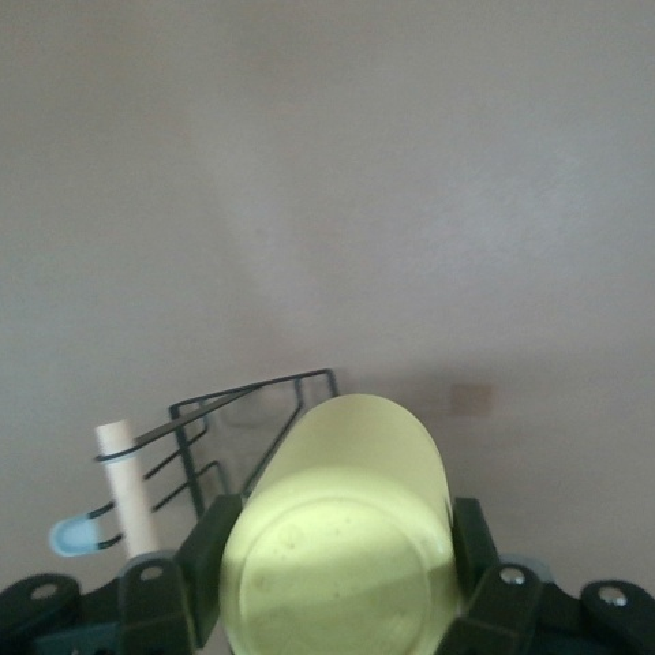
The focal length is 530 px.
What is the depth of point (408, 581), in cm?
12.2
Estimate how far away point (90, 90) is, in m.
0.408
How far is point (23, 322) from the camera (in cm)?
42.6
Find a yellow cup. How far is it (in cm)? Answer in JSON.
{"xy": [337, 562], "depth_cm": 12.1}
